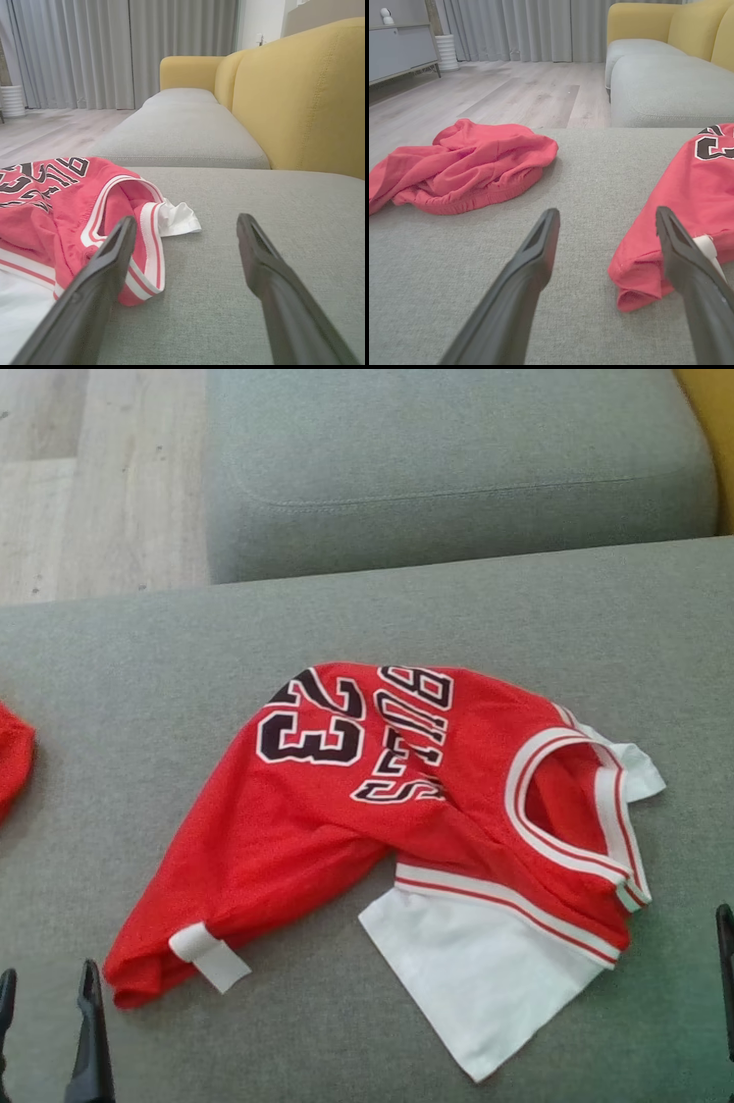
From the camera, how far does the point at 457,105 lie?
2.013 meters

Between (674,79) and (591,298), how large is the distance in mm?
898

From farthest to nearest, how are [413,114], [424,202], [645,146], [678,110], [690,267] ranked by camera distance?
1. [413,114]
2. [678,110]
3. [645,146]
4. [424,202]
5. [690,267]

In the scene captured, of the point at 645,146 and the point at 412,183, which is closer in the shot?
the point at 412,183

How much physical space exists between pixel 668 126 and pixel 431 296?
647 mm

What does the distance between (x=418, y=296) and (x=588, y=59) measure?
12.724ft

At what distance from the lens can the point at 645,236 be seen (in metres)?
0.183

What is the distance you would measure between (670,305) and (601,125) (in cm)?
143.7

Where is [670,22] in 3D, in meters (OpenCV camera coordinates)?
(1.183, -1.632, 2.346)

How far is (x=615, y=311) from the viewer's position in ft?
0.582

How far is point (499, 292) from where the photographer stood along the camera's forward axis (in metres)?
0.070

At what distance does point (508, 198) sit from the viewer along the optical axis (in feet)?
0.968

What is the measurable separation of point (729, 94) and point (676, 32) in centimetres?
189.3

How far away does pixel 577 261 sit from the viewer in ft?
0.709

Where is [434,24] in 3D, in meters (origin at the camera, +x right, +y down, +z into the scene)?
(-1.280, -1.767, 3.093)

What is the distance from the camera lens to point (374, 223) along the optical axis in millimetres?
309

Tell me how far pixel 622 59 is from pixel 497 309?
1.574 metres

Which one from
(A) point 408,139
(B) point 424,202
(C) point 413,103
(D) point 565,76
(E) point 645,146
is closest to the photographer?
(B) point 424,202

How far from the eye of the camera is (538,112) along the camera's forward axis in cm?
178.0

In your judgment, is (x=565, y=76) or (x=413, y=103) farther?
(x=565, y=76)

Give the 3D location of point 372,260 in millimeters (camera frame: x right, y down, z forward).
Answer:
(-166, 73, 262)

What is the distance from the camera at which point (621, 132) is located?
0.432 metres

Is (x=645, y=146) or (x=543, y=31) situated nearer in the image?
(x=645, y=146)
